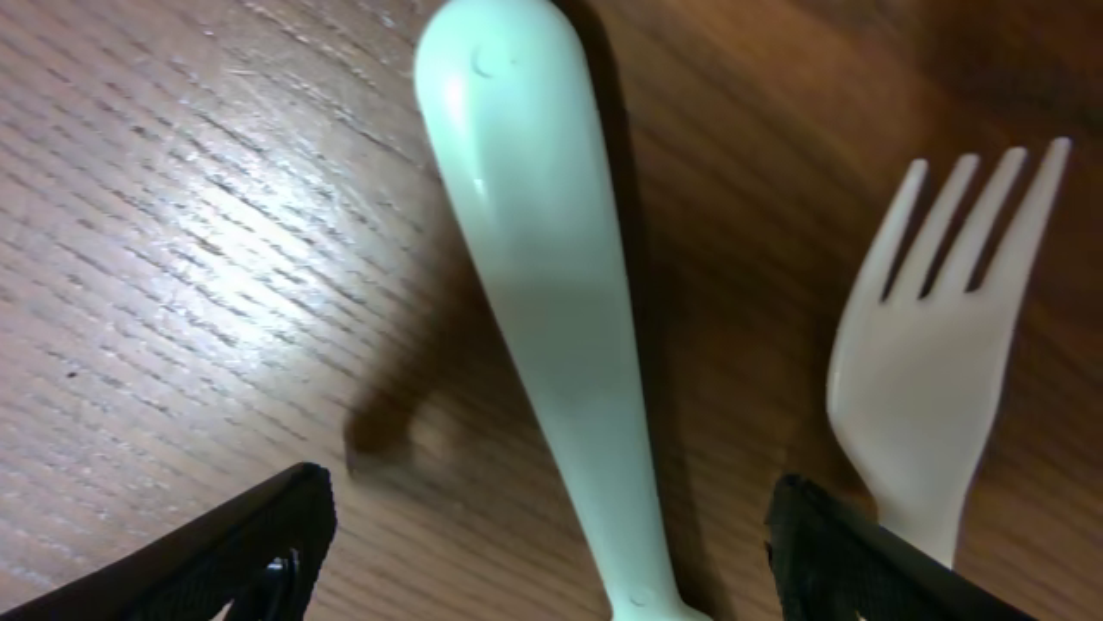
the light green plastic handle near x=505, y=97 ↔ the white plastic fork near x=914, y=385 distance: 7.8 centimetres
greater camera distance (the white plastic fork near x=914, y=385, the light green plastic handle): The white plastic fork
